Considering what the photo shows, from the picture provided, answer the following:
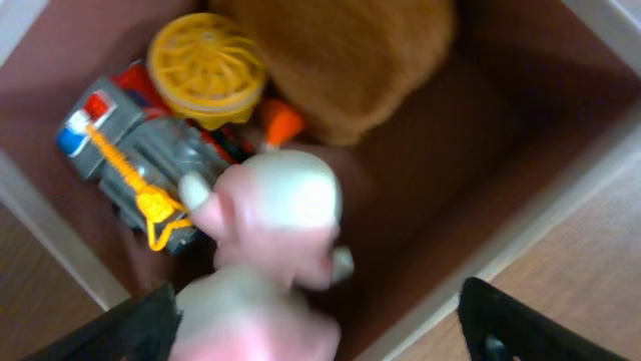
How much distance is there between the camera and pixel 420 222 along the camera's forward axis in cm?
19.3

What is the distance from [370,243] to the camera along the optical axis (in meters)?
0.198

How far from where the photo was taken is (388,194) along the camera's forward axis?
195 millimetres

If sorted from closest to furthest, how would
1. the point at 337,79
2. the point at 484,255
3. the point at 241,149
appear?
1. the point at 484,255
2. the point at 337,79
3. the point at 241,149

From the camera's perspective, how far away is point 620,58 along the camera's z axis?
0.106 meters

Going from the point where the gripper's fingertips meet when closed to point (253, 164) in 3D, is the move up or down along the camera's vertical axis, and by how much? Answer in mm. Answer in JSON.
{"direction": "up", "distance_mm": 41}

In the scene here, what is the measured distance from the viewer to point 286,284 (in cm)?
14.8

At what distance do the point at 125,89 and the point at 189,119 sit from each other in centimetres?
3.2

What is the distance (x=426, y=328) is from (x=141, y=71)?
17.1 centimetres

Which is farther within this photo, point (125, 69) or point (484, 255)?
point (125, 69)

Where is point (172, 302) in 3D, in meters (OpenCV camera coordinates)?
(-0.043, 0.035, 0.094)

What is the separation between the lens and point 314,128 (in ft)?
0.532

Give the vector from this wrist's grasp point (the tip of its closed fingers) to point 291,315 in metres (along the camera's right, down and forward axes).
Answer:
(-0.012, 0.024, 0.045)

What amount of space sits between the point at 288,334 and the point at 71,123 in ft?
0.441

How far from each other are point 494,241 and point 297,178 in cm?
8.0

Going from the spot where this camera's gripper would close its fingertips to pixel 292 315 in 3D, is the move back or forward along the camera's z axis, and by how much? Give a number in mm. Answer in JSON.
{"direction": "forward", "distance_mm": 45}

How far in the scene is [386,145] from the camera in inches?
7.62

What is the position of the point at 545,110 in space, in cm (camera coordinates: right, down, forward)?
(11.1, -3.5, 16.0)

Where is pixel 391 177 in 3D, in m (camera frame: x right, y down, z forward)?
(0.042, -0.002, 0.194)

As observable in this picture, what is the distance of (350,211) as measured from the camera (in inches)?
7.84

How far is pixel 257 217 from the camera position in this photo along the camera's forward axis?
14.1 centimetres

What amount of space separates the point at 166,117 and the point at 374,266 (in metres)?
0.141

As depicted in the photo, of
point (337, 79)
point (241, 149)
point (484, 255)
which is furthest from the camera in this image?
point (241, 149)

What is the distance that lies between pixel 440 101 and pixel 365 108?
0.233 ft

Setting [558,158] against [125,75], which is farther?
[125,75]

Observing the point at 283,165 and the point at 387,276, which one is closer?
the point at 283,165

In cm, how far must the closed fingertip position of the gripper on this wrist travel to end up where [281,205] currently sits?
5.5
